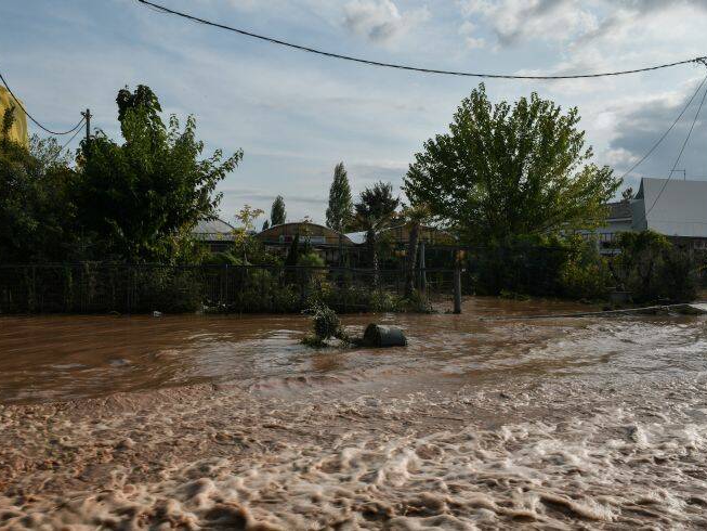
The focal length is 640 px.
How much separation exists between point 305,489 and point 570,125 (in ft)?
92.4

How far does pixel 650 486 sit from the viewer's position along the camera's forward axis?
3.92 metres

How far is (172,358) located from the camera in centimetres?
892

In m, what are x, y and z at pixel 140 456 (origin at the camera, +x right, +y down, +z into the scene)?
(-1.46, 1.31, 4.38)

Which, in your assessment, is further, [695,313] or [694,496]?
[695,313]

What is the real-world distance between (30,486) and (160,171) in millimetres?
13513

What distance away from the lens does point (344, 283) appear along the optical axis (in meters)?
15.6

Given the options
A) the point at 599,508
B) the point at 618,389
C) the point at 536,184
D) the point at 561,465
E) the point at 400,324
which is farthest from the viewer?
the point at 536,184

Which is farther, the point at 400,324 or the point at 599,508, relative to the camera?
the point at 400,324

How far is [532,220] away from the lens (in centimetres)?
2896

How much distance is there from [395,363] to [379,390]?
174 cm

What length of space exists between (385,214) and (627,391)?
117 feet

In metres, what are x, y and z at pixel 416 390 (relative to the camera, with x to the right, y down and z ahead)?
(0.66, 1.32, 6.73)

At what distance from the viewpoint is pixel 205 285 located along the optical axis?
51.0 ft

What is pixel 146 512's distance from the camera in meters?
3.45

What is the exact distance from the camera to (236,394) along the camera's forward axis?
21.1ft

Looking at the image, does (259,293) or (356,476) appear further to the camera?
(259,293)

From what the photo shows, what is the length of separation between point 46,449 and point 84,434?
416 millimetres

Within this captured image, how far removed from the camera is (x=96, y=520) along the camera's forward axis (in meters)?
3.34

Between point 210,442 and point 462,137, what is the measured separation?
26.6 m

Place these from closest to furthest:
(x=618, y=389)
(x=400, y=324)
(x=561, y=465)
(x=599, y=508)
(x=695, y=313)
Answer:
(x=599, y=508) < (x=561, y=465) < (x=618, y=389) < (x=400, y=324) < (x=695, y=313)

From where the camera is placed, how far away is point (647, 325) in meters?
13.7

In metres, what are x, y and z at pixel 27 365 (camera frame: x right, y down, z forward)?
(-4.20, 1.29, 8.23)
